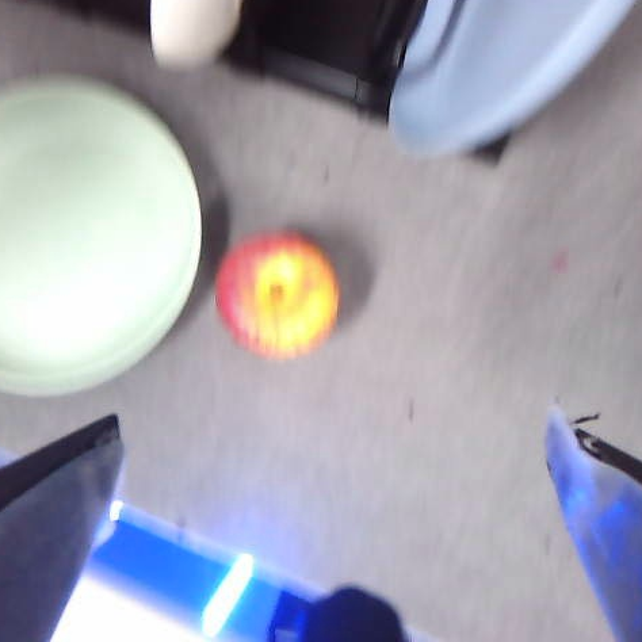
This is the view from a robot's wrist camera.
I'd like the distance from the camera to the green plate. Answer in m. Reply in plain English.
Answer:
Seen from the camera, the green plate lies at a depth of 0.409 m.
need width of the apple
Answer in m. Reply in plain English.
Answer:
The span of the apple from edge to edge is 0.068 m.
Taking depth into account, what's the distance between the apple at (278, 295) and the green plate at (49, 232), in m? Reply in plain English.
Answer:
A straight line from the apple to the green plate would be 0.181 m long.
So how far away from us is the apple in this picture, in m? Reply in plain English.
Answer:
Measured from the camera, the apple is 0.336 m away.
